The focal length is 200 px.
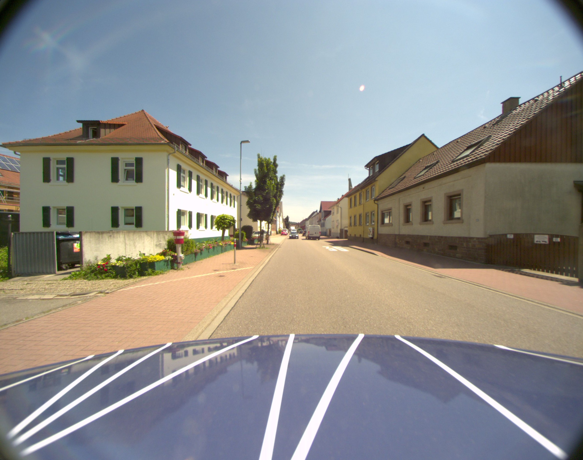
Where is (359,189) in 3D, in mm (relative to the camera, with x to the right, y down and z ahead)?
(8252, -5223, 25088)

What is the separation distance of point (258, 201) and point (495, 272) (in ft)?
43.4

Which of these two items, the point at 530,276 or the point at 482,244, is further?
the point at 482,244

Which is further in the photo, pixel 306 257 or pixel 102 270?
pixel 306 257

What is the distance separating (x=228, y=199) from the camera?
28688 mm

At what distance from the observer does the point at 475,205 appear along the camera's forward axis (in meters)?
9.54

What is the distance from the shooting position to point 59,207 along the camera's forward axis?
15.1 meters

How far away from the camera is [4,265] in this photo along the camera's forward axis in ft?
25.3

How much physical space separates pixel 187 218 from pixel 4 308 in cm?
1410

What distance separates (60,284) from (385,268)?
1174 centimetres

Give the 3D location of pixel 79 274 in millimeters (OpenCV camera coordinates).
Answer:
(-7808, 1529, 7492)

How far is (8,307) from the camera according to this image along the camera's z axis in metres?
4.53

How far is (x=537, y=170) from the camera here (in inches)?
355

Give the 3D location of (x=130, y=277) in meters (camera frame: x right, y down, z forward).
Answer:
(-4.91, 1.37, 6.22)

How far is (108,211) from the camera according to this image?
592 inches

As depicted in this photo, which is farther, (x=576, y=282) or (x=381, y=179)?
(x=381, y=179)

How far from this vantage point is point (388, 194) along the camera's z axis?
1767cm

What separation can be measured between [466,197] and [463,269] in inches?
146

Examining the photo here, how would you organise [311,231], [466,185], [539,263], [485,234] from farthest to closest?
[311,231] → [466,185] → [485,234] → [539,263]

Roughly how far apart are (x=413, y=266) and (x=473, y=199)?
4255 mm

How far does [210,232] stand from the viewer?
2273 centimetres

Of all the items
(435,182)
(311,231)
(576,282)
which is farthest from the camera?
(311,231)

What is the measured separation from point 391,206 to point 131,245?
18.2 metres
